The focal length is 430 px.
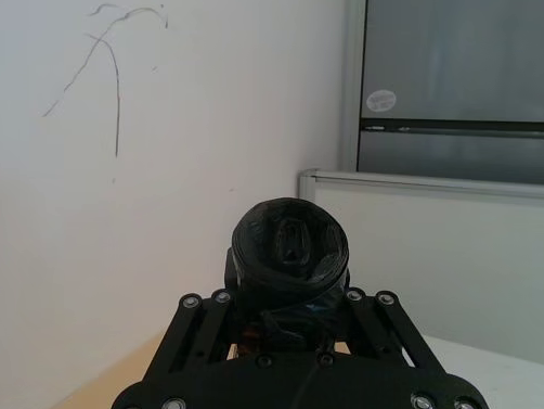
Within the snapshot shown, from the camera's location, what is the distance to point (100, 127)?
0.375 meters

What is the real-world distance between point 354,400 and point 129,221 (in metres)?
0.371

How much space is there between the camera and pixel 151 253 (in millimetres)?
475

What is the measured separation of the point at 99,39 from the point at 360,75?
79.8 centimetres

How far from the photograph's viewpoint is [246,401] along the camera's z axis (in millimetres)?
104

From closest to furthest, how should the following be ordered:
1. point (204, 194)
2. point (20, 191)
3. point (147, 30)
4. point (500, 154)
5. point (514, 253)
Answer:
point (20, 191) < point (147, 30) < point (204, 194) < point (514, 253) < point (500, 154)

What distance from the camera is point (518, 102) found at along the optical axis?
953 millimetres

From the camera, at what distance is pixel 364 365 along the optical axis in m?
0.115

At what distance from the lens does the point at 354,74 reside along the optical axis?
1.006m

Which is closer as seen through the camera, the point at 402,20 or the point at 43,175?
the point at 43,175

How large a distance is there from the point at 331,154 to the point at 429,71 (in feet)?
1.062

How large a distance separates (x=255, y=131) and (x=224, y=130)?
0.080 meters

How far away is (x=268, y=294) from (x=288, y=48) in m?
0.590

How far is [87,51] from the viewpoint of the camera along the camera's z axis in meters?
0.346

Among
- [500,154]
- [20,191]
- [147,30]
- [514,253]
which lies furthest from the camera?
[500,154]

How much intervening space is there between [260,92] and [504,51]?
25.66 inches

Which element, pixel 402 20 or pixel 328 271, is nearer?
pixel 328 271

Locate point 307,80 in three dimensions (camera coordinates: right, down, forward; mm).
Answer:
(62, -217, 755)

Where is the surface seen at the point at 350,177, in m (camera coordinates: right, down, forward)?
(0.150, -0.051, 0.817)

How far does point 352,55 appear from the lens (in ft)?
3.233

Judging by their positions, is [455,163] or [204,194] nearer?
[204,194]

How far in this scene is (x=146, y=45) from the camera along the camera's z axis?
15.72 inches

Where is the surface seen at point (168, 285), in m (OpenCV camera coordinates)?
(-0.127, 0.100, 0.521)
